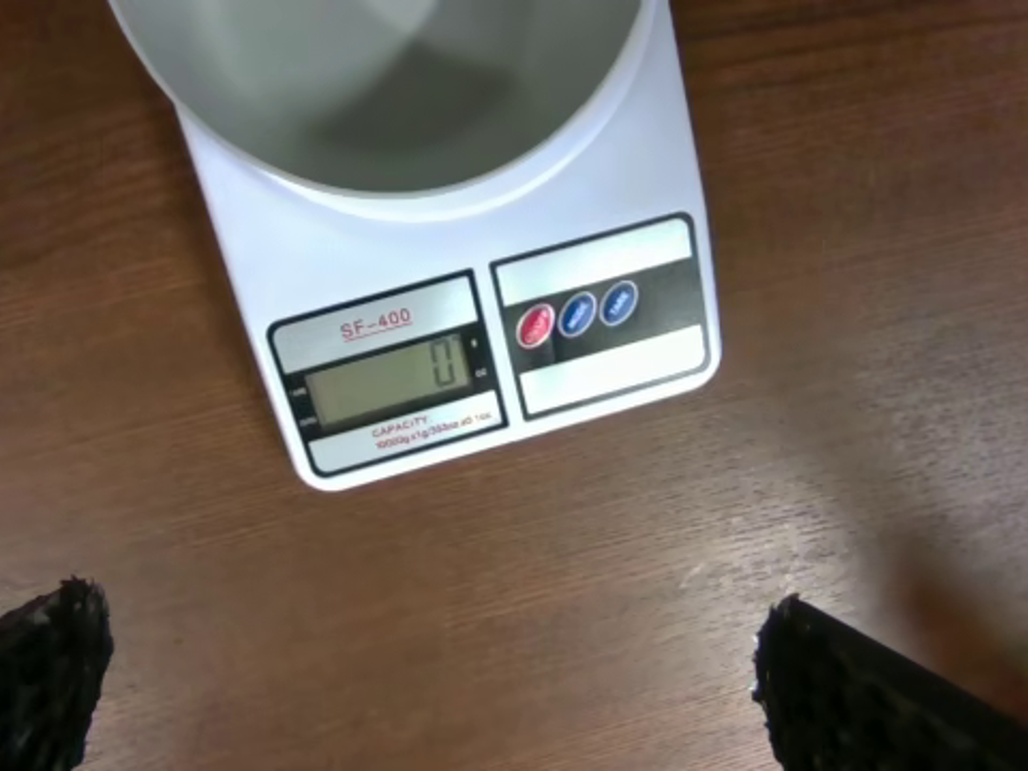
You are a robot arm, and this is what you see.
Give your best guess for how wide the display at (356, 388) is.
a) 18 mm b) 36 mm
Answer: a
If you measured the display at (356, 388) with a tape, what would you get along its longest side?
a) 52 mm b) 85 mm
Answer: a
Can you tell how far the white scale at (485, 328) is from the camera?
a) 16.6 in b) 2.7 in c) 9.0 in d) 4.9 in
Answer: c
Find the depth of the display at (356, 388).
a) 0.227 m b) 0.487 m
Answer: a
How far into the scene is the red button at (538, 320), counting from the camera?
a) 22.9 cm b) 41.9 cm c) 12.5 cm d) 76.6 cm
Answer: a
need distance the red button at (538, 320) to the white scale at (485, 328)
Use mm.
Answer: 18 mm
